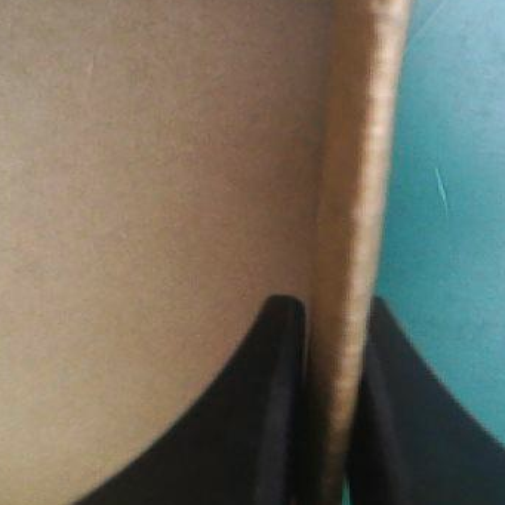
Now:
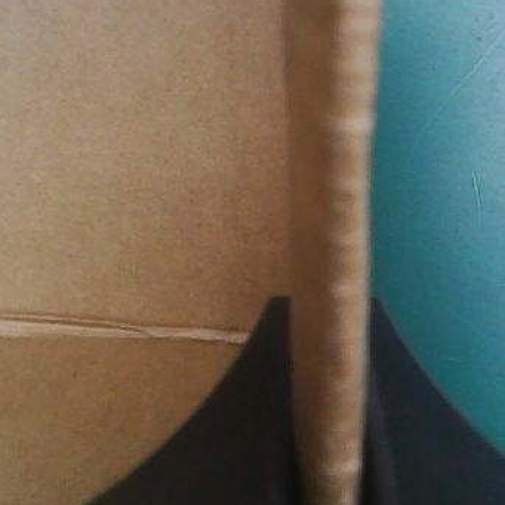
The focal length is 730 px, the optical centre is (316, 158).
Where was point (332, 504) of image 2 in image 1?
moved
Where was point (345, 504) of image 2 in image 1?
moved
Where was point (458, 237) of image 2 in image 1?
[421, 263]
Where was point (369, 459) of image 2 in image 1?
on the gripper
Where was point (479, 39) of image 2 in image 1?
out of view
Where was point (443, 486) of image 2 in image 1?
on the gripper
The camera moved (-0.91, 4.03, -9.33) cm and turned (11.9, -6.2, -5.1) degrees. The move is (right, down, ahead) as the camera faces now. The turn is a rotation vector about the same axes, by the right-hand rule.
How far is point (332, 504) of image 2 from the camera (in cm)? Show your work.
In image 1: it moved, so can't triangulate
Depth by eye ~ 8.5 cm
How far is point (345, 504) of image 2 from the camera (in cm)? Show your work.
In image 1: it moved, so can't triangulate
Depth by eye ~ 8.5 cm
